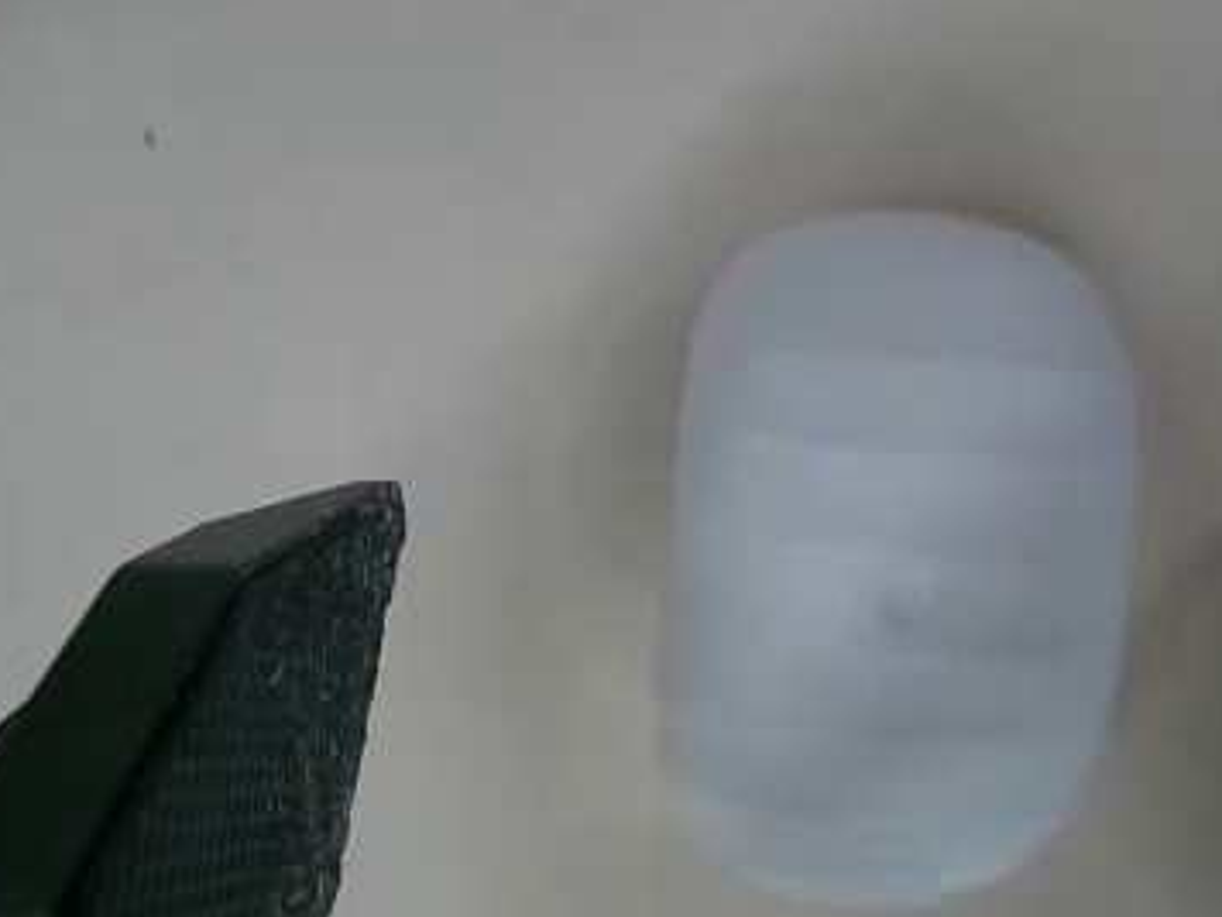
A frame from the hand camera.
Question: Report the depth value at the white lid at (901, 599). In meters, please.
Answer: ~0.117 m

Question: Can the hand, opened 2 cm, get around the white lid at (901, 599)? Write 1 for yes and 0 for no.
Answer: 0

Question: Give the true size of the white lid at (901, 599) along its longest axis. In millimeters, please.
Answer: ~62 mm

